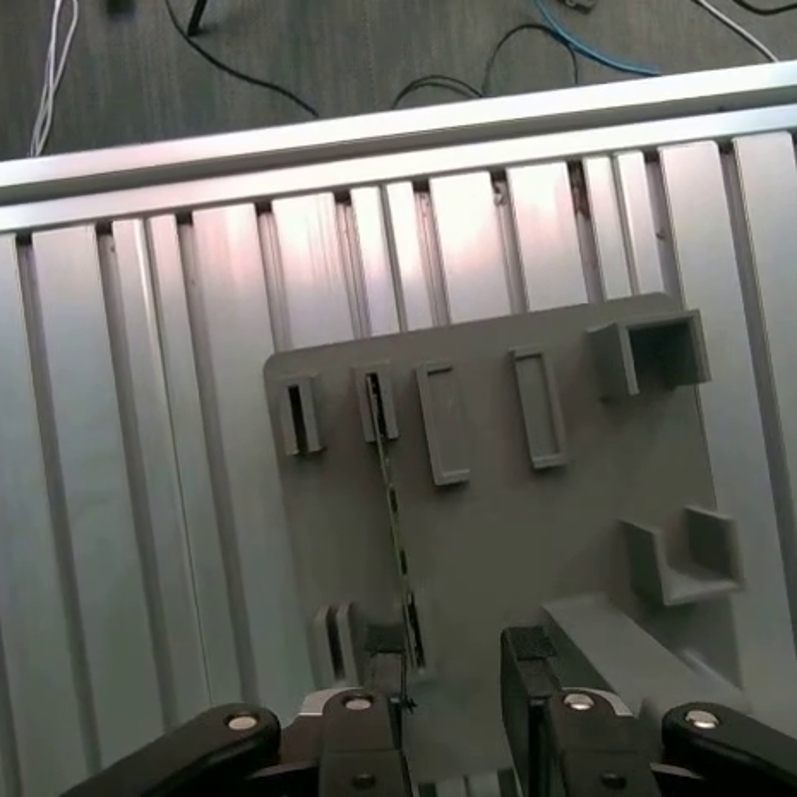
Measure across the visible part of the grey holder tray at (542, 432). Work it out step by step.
Physical size: about 19.9 cm
Edge pixels: (298, 576), (709, 510)
Apparent size = sqrt((709 - 298)^2 + (576 - 510)^2) = 416 px
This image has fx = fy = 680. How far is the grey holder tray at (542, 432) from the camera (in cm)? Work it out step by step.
Depth = focal length * physical size / apparent size = 680 * 19.9 / 416 = 32.5 cm
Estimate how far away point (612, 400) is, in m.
0.332
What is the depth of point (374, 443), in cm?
32.5
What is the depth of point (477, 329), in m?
0.331
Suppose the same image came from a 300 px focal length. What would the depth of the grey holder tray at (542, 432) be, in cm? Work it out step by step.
Depth = focal length * physical size / apparent size = 300 * 19.9 / 416 = 14.4 cm
